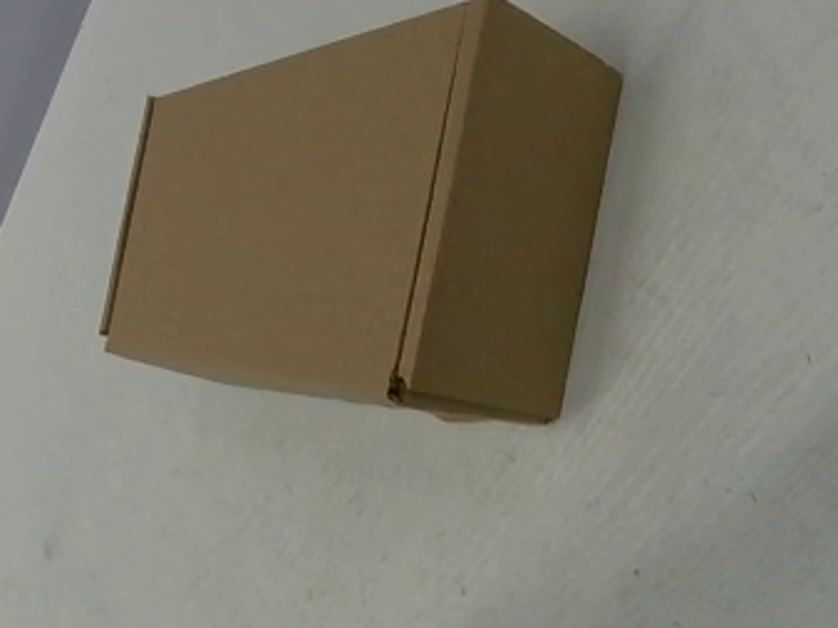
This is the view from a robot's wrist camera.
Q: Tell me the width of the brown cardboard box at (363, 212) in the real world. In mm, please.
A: ~90mm
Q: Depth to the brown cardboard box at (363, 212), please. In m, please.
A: ~0.235m
